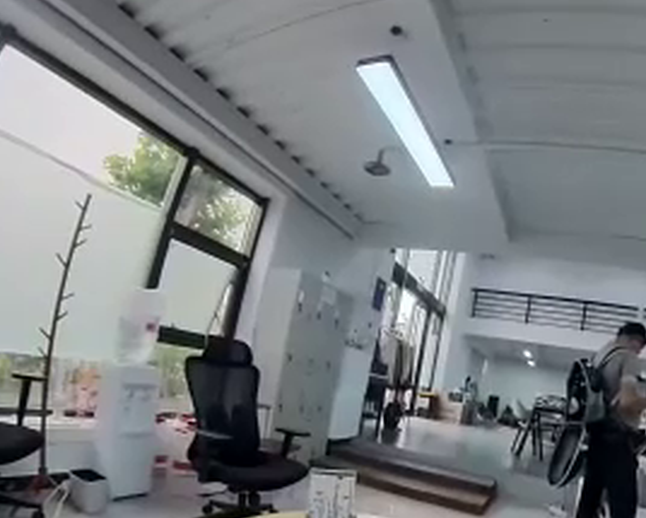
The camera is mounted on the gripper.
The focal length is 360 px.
- Could you tell me how far apart the surface at x=191, y=234 and the surface at x=435, y=379 really are? Round it. Say it as you would aloud.
- Three hundred thirty-six centimetres.
- Could you tell me how far apart the surface at x=230, y=499 and the surface at x=630, y=297 really are? Round it. Say it as you would aloud.
- Four hundred ninety-eight centimetres.
- Could you tell me how far apart the surface at x=615, y=292 and the surface at x=196, y=302 really are? Round it. Say it as you would aloud.
- Four hundred eighty-eight centimetres.
